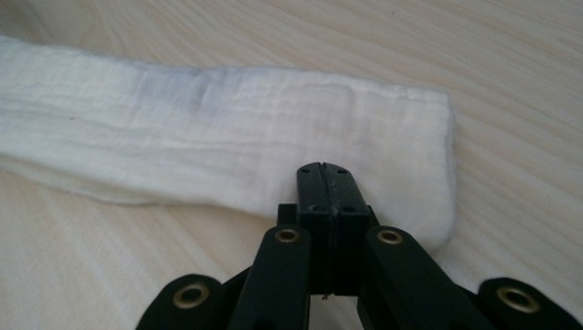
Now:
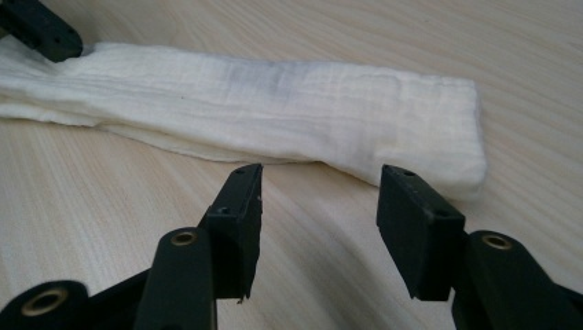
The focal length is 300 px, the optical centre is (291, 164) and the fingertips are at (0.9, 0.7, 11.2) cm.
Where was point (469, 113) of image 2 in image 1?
[439, 140]
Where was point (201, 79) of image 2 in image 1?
[104, 91]
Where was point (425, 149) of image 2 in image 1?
[380, 190]
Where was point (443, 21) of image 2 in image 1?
[413, 13]
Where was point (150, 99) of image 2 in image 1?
[25, 121]
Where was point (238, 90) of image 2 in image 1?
[150, 107]
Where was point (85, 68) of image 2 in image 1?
out of view
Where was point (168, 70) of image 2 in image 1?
[63, 79]
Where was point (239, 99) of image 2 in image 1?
[150, 120]
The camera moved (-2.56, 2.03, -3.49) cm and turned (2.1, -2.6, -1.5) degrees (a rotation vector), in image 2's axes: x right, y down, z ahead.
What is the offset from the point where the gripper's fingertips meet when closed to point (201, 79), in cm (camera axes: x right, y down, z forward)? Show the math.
Same point in image 1: (104, 91)
Lens distortion: small
With the camera's turn undone = (104, 91) rotated by (-2.1, 2.6, 1.5) degrees = (126, 100)
Disparity in x = 126 − 201 = -75 px
Pixels from centre = 126 − 291 = -165 px
Depth = (focal length × move right − pixels from centre × move ahead) / disparity = (300 × (-2.56) − (-165) × (-3.49)) / (-75) = (-768 − 575.85) / (-75) = -1343.85 / (-75) = 17.9 cm
Right of the camera = (x − centre x) × depth / focal length = (201 − 291) × 17.9 / 300 = -5.4 cm
Down from the camera = (y − centre y) × depth / focal length = (79 − 164) × 17.9 / 300 = -5.1 cm
From the fingertips = (right, down, depth) − fingertips = (-5.4, -5.1, 17.9) − (0.9, 0.7, 11.2) = (-6.3, -5.8, 6.7) cm
Between the fingers? no
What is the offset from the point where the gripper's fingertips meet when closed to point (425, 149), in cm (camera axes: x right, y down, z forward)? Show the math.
Same point in image 1: (380, 190)
Lens distortion: small
With the camera's turn undone = (380, 190) rotated by (-2.1, 2.6, 1.5) degrees = (395, 204)
Disparity in y = 204 − 149 = 55 px
Pixels from centre = 204 − 164 = 40 px
Depth = (focal length × move down − pixels from centre × move ahead) / disparity = (300 × 2.03 − 40 × (-3.49)) / 55 = (609 − (-139.6)) / 55 = 748.6 / 55 = 13.6 cm
Right of the camera = (x − centre x) × depth / focal length = (425 − 291) × 13.6 / 300 = 6.1 cm
Down from the camera = (y − centre y) × depth / focal length = (149 − 164) × 13.6 / 300 = -0.7 cm
From the fingertips = (right, down, depth) − fingertips = (6.1, -0.7, 13.6) − (0.9, 0.7, 11.2) = (5.2, -1.4, 2.4) cm
Between the fingers? no
